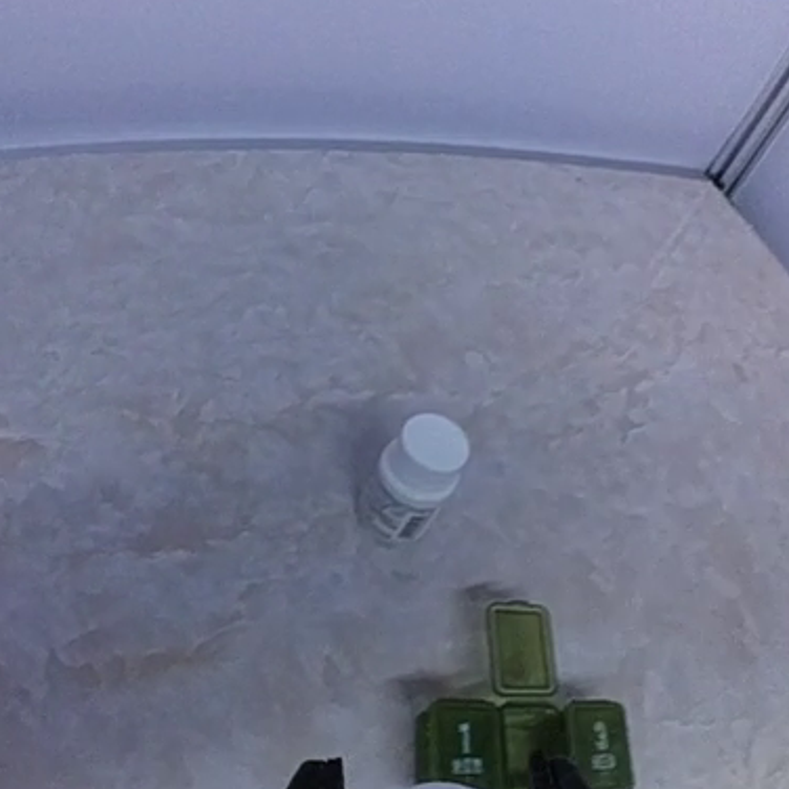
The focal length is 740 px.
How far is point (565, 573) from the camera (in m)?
0.35
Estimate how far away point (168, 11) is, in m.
0.40
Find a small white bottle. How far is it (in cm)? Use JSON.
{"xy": [420, 462], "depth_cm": 28.8}
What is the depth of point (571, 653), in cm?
32.5
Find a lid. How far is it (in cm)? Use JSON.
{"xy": [519, 626], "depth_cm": 30.1}
